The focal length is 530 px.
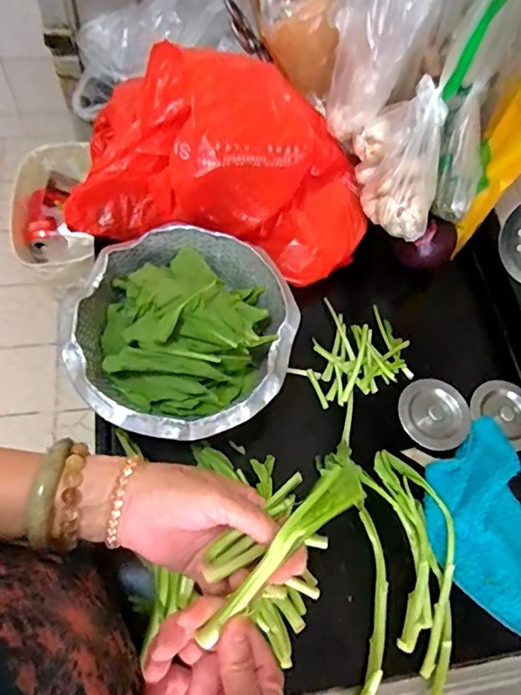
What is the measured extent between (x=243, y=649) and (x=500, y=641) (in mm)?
360

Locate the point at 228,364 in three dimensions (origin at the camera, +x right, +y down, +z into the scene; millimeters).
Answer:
(-34, 18, 568)

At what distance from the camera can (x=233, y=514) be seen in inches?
13.80

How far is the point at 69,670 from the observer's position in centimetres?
28.0

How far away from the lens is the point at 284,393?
0.638 metres

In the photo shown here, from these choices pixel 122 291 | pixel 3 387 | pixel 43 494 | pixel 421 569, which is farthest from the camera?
pixel 3 387

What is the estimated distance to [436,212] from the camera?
0.644m

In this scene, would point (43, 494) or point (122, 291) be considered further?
point (122, 291)

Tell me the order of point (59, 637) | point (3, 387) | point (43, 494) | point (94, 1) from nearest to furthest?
point (59, 637) → point (43, 494) → point (94, 1) → point (3, 387)

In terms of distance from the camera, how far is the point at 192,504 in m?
0.350

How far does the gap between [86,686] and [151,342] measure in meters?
0.320

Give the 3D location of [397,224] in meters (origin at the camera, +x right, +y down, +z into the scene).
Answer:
(0.158, -0.141, 0.603)

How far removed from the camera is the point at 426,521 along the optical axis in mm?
577

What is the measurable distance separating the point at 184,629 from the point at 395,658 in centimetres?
28.8

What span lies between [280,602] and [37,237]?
2.242ft

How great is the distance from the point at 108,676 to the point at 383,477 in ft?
1.214

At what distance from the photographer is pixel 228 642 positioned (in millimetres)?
336

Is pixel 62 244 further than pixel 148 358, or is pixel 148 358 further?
pixel 62 244

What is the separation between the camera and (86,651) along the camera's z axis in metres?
0.300

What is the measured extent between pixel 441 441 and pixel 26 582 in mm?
481

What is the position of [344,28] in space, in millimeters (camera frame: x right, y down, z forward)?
(92, -350, 576)

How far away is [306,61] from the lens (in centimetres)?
67.8
